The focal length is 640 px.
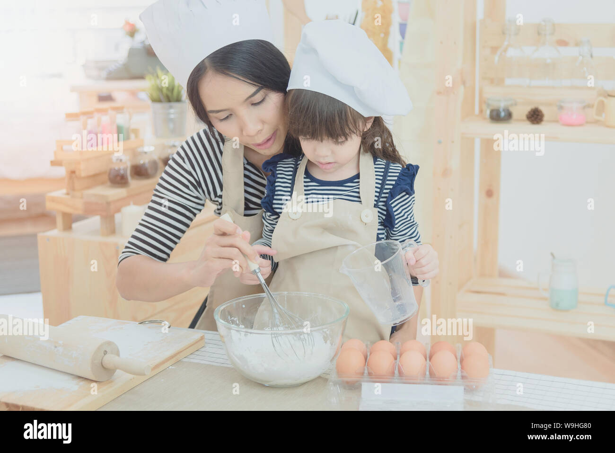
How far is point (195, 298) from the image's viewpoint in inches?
95.9

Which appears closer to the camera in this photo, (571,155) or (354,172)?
(354,172)

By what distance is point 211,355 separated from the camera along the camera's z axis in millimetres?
1079

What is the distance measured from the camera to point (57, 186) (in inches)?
175

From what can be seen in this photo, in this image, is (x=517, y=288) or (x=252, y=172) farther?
(x=517, y=288)

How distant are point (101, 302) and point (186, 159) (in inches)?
39.6

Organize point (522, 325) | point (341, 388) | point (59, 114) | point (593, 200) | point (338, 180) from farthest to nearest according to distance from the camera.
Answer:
point (59, 114), point (593, 200), point (522, 325), point (338, 180), point (341, 388)

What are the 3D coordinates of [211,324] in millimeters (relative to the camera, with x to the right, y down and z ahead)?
(-217, 221, 1438)

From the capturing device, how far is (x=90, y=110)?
2.41 m

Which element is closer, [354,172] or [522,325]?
[354,172]

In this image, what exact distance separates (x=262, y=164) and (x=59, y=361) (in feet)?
1.90

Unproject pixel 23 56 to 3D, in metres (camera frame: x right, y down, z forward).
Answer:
(-1.98, -1.18, 4.43)

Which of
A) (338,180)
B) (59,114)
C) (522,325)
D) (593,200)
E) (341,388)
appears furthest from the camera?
(59,114)

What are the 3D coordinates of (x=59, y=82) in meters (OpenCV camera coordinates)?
(-1.76, -1.02, 4.51)

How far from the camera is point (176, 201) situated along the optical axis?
4.49ft

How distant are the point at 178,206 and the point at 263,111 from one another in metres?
0.33

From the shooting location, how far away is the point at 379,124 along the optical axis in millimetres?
1266

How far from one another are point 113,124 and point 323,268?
1415 mm

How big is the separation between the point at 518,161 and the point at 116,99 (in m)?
2.78

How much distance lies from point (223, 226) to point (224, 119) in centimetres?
26

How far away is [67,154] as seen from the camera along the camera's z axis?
2.14 m

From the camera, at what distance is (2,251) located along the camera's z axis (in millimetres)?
3896

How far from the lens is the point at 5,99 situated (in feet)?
14.6
